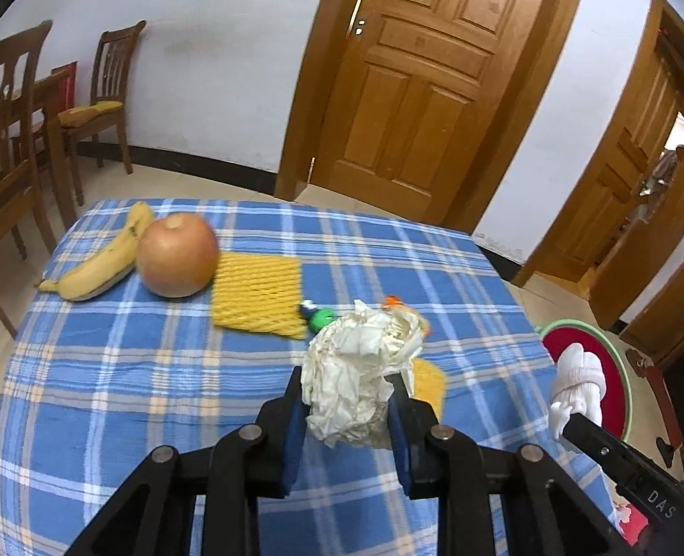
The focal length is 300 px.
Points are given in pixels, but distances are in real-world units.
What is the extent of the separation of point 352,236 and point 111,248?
0.865 ft

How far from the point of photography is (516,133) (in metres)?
0.996

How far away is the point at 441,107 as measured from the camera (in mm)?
1214

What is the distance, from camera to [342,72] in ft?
3.997

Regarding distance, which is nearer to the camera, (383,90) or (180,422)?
(180,422)

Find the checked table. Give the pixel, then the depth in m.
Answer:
[111, 367], 0.164 m

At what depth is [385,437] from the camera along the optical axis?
101mm

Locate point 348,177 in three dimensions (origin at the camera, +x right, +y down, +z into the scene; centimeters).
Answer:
(3.3, -54.5, 156.3)

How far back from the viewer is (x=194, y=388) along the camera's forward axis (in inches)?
6.96

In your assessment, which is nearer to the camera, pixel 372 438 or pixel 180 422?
pixel 372 438

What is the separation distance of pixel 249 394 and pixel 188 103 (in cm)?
157.9

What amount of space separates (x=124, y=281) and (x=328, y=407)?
234 mm

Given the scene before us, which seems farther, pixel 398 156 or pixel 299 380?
pixel 398 156

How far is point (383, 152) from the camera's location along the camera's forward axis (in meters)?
1.441

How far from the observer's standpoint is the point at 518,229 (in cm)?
127.7

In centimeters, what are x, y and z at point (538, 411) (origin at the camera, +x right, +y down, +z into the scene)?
(19.5, 12.9, 23.0)

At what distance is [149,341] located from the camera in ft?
0.623

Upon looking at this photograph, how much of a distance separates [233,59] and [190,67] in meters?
0.253
